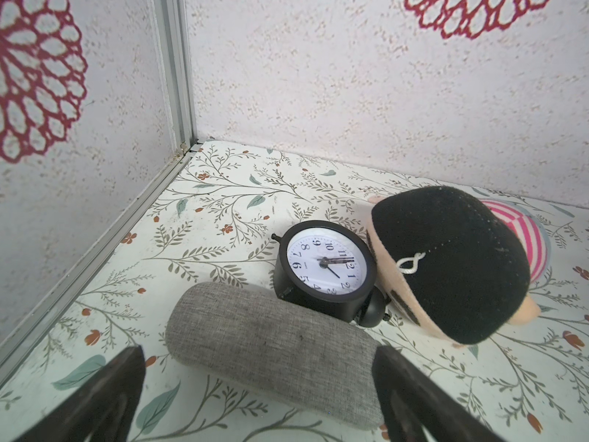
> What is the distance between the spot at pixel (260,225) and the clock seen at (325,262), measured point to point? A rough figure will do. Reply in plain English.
The straight-line distance between the spot at pixel (260,225) and the clock seen at (325,262) is 10 centimetres.
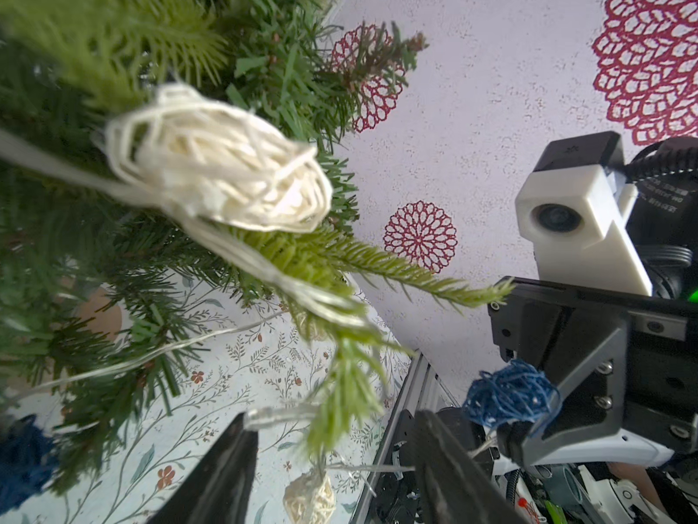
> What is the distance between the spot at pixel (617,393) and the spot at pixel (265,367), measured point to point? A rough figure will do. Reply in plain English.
The straight-line distance between the spot at pixel (617,393) and the spot at pixel (265,367) is 35 centimetres.
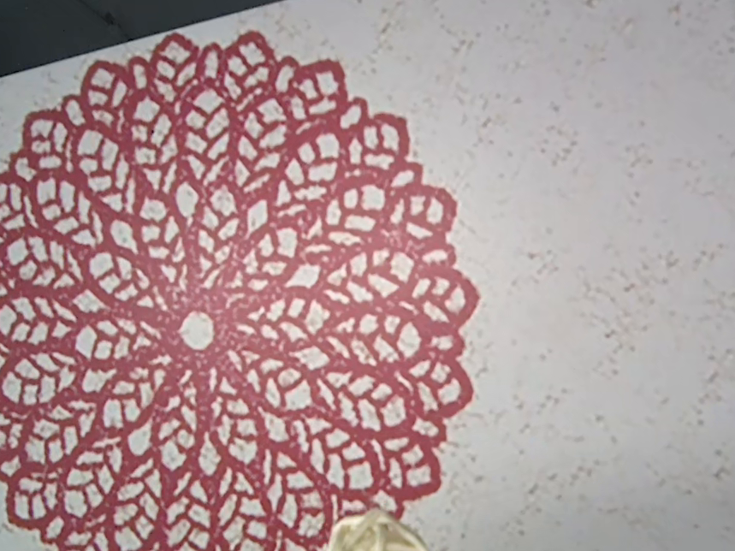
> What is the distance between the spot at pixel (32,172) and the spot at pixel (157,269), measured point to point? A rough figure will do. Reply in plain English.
The straight-line distance between the spot at pixel (32,172) and the spot at pixel (157,269) is 12 centimetres.
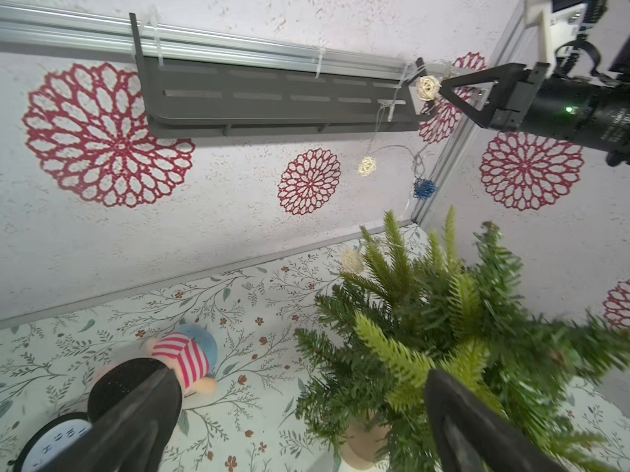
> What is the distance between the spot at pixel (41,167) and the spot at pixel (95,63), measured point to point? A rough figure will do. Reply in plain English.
The straight-line distance between the spot at pixel (41,167) and the spot at pixel (95,63) is 17 centimetres.
